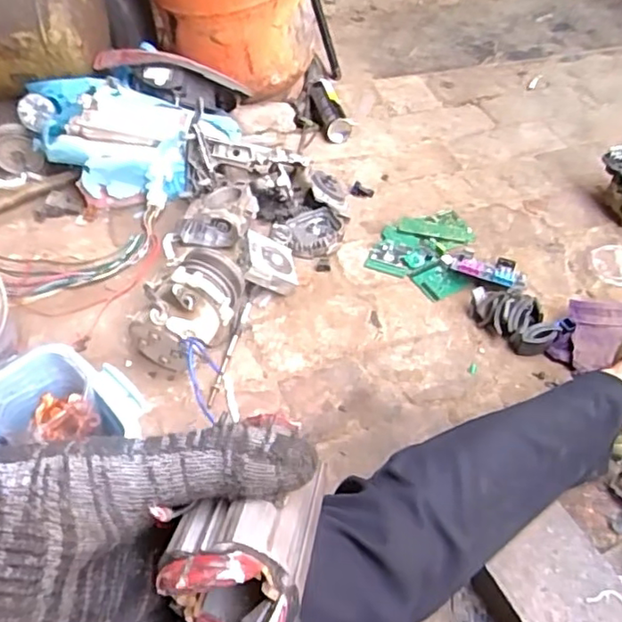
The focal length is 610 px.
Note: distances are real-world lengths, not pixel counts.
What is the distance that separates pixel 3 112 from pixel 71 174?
201 millimetres

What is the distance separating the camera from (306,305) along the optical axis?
3.203 ft

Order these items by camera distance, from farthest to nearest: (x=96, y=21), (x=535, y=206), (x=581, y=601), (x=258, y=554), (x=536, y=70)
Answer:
(x=536, y=70) → (x=96, y=21) → (x=535, y=206) → (x=581, y=601) → (x=258, y=554)

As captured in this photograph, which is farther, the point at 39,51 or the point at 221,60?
the point at 221,60

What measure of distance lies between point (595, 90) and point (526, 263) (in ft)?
1.795

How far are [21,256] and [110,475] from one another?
994mm

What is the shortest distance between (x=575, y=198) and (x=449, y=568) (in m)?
0.761

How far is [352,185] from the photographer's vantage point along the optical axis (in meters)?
1.158

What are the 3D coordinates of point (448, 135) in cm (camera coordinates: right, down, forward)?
(27.9, -35.5, 124.3)

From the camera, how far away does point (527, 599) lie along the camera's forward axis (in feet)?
2.029

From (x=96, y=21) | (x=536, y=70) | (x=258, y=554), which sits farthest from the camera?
(x=536, y=70)

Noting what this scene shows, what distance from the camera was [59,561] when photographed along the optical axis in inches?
8.02

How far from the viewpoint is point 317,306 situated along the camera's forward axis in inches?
38.24

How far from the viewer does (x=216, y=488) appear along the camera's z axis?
0.687 feet

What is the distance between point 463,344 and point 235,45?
30.18 inches

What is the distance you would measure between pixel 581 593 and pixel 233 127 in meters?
0.974

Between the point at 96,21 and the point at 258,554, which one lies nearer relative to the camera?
the point at 258,554

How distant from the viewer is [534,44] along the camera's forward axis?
4.672 feet

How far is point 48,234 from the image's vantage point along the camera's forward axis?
1124 millimetres

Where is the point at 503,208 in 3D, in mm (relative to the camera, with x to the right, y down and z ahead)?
(344, -183, 1092)

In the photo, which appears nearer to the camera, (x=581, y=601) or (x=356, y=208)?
(x=581, y=601)

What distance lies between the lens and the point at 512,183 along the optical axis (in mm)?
1137

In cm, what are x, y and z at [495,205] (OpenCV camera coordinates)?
(33.0, -19.0, 110.1)
